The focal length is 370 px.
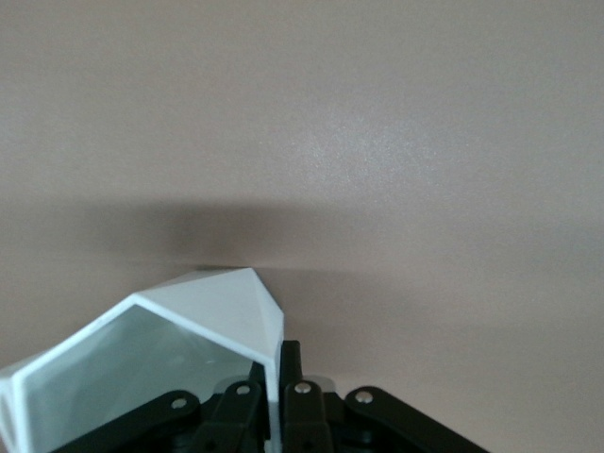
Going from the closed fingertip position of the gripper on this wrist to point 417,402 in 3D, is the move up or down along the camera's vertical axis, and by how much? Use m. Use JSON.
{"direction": "down", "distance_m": 0.039}

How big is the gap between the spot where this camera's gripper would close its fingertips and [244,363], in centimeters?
4.2

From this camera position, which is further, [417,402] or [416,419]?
[417,402]

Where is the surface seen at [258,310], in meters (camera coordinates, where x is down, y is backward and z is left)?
(0.034, -0.153, 0.019)

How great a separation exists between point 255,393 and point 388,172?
0.125 m

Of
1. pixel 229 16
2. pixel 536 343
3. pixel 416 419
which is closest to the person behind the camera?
pixel 416 419

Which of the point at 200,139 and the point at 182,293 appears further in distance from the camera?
the point at 200,139

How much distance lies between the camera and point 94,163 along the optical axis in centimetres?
18.5

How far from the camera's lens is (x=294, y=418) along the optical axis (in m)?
0.098

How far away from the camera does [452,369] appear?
0.201 metres

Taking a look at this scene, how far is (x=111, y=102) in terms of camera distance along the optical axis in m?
0.182

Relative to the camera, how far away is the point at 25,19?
178mm

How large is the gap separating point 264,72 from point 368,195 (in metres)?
0.082

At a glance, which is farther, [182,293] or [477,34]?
[477,34]

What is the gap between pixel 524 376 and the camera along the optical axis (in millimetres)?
202

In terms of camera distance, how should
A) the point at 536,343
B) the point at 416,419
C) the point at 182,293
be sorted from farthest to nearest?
1. the point at 536,343
2. the point at 182,293
3. the point at 416,419

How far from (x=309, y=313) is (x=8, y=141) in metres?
0.177

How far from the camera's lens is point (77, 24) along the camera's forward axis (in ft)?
0.586

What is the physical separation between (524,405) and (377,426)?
15.5 cm

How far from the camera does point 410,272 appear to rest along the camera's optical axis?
19.5 cm

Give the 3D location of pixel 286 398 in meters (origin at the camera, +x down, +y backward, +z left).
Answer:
(0.053, -0.113, 0.006)

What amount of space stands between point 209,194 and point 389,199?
9.4 centimetres

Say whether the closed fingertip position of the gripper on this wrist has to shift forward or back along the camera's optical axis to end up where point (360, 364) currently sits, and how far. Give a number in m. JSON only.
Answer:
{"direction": "forward", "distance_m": 0.035}

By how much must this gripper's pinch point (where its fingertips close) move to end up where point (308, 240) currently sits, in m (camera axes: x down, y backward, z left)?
(-0.053, -0.028, -0.013)

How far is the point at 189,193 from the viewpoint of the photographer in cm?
18.8

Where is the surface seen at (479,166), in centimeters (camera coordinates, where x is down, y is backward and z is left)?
(-3.2, -19.1, -9.2)
